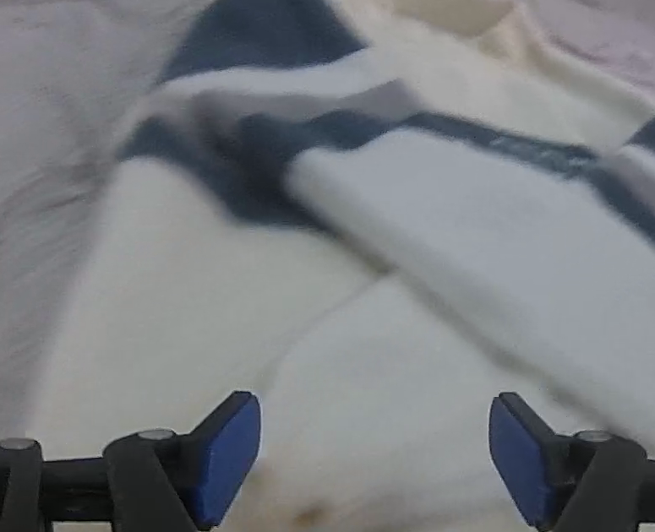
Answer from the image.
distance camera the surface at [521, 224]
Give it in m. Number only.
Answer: 0.370
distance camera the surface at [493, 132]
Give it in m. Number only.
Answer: 0.467
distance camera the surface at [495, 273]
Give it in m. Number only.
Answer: 0.329
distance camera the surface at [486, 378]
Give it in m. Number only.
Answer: 0.296
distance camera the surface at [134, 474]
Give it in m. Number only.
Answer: 0.085
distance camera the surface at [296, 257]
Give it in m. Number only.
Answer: 0.320
